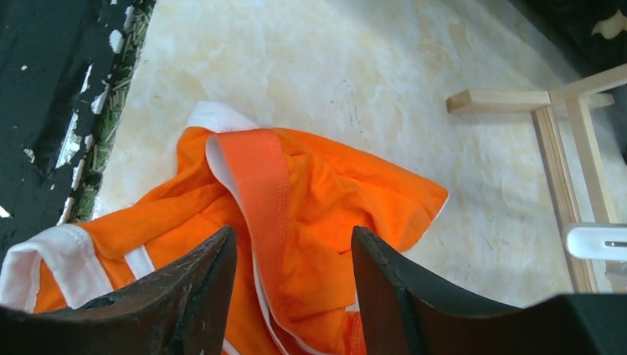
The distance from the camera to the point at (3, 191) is 14.7 centimetres.
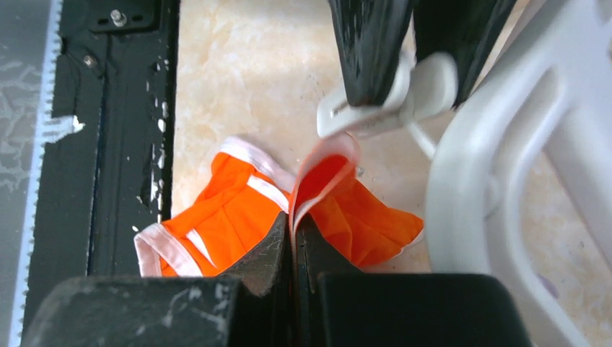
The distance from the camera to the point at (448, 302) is 3.3 centimetres.
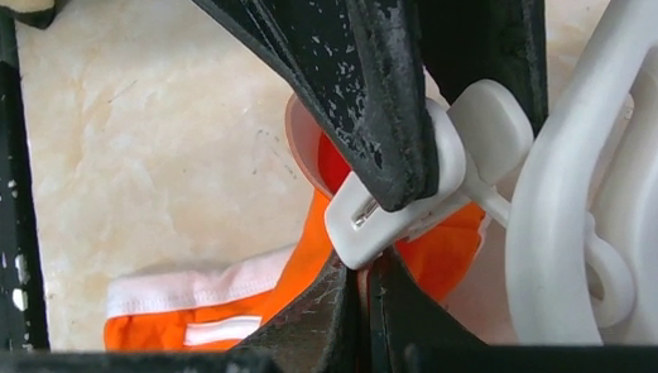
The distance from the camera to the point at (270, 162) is 27.4 centimetres.
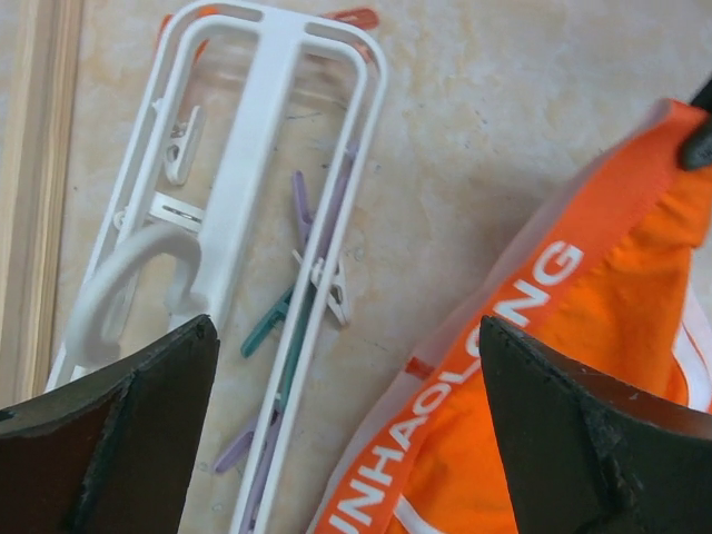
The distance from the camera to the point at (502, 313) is 20.0 centimetres.
